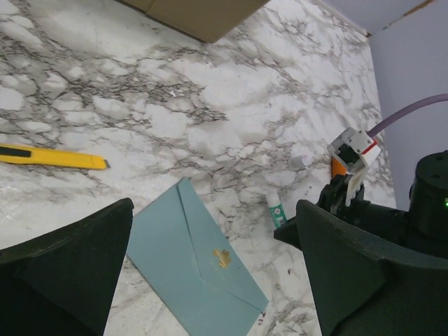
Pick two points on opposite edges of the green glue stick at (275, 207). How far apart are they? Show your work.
True size ≈ 5.3 cm
Opposite edges: (270, 192), (281, 225)
Size in the image = sqrt((281 - 270)^2 + (225 - 192)^2) = 35 px
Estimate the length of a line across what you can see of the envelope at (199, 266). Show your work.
True size ≈ 11.1 cm
Opposite edges: (158, 294), (230, 246)
Size in the image = sqrt((230 - 158)^2 + (294 - 246)^2) = 87 px
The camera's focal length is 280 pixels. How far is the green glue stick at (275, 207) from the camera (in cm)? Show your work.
Depth = focal length * true size / size in the image = 280 * 5.3 / 35 = 42.4 cm
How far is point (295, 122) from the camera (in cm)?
50.9
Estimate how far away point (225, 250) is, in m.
0.366
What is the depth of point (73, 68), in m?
0.287
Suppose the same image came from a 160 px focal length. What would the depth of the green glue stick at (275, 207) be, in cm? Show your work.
Depth = focal length * true size / size in the image = 160 * 5.3 / 35 = 24.2 cm
